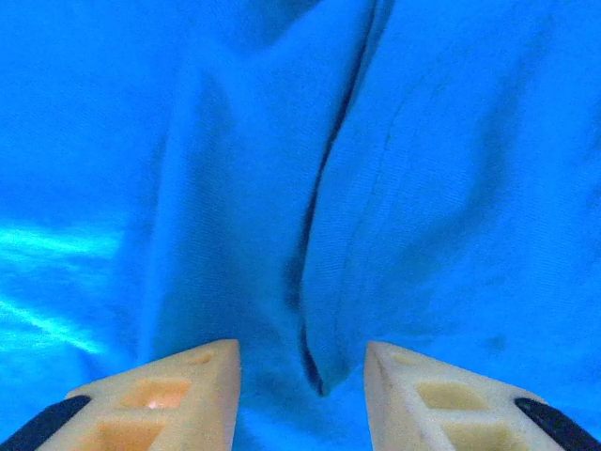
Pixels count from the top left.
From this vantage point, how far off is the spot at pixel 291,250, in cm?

8.4 cm

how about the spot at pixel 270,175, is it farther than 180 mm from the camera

nope

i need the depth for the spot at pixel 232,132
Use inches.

2.9 in

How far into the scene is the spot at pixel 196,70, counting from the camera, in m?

0.070 m

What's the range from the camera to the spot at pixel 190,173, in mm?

76 mm

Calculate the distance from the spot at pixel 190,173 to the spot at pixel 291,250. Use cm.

2.8 cm

